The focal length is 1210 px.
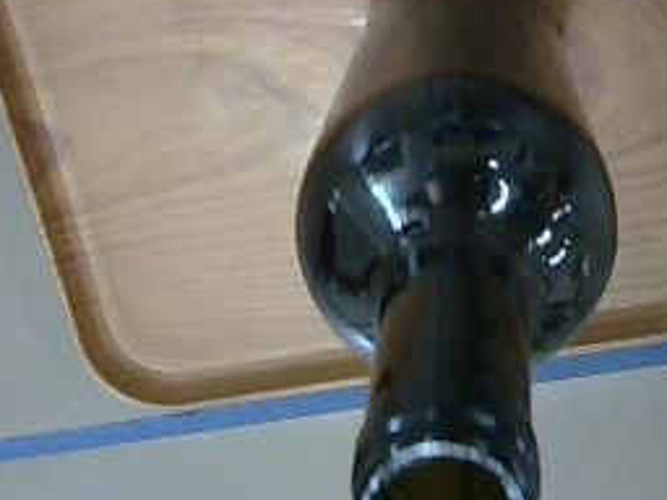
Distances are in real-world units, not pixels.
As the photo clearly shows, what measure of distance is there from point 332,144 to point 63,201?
0.21 metres

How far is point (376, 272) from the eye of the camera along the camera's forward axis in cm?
24.8

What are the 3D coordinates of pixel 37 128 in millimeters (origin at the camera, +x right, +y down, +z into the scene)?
(-103, -43, 433)

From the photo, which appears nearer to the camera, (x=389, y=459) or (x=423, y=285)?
(x=389, y=459)

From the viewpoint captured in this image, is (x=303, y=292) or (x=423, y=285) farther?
(x=303, y=292)

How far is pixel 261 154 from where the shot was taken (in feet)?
1.42

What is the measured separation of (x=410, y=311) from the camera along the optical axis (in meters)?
0.22

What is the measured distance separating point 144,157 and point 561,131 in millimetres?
215

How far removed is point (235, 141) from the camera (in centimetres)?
43.0

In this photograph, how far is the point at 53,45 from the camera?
42.0 cm

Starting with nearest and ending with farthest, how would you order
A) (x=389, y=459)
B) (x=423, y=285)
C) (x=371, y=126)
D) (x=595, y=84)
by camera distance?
(x=389, y=459)
(x=423, y=285)
(x=371, y=126)
(x=595, y=84)

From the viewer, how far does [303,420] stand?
48.2cm

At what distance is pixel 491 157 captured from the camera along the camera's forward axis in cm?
24.5

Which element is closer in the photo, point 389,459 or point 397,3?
point 389,459

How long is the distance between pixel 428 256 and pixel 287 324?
0.23 m

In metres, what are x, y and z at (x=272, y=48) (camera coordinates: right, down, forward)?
(-0.021, -0.069, 0.414)

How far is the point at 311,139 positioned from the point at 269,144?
0.049ft

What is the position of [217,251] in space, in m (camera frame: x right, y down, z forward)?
(-0.042, 0.000, 0.450)

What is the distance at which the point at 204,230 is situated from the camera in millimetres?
447

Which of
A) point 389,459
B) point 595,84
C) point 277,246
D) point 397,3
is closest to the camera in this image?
point 389,459

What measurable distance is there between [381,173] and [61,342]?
0.840ft

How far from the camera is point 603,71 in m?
0.41

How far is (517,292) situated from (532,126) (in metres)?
0.04
